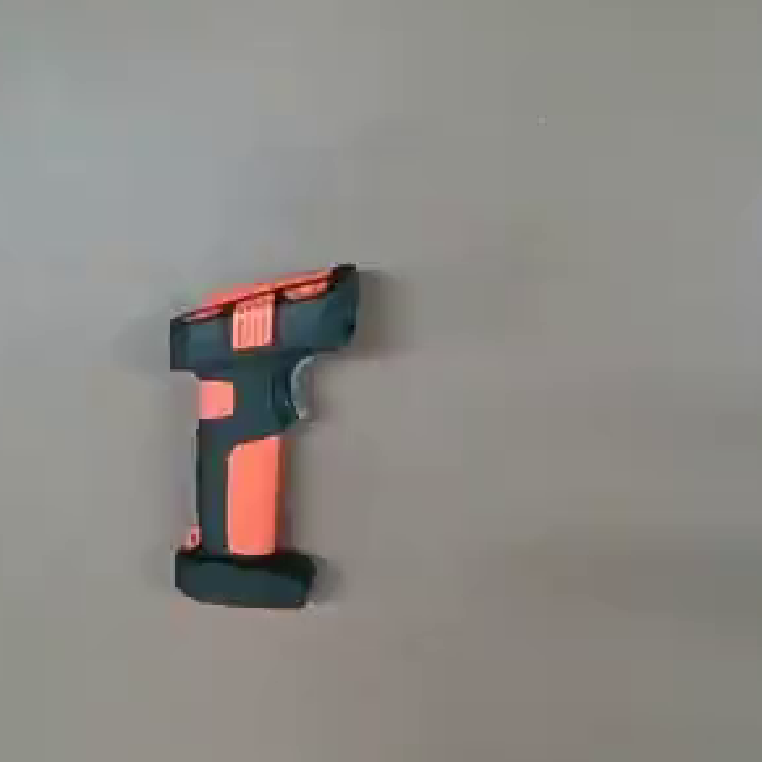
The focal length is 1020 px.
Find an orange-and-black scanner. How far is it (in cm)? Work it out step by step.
Location: (250, 339)
Opposite edges: (264, 284), (264, 606)
Size in pixels = 606 − 284 = 322 px
Physical size ≈ 17.7 cm
Distance = focal length × physical size / size in pixels = 1020 × 17.7 / 322 = 56.1 cm
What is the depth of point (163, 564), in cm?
60.0
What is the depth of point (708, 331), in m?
0.562
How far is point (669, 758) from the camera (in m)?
0.603
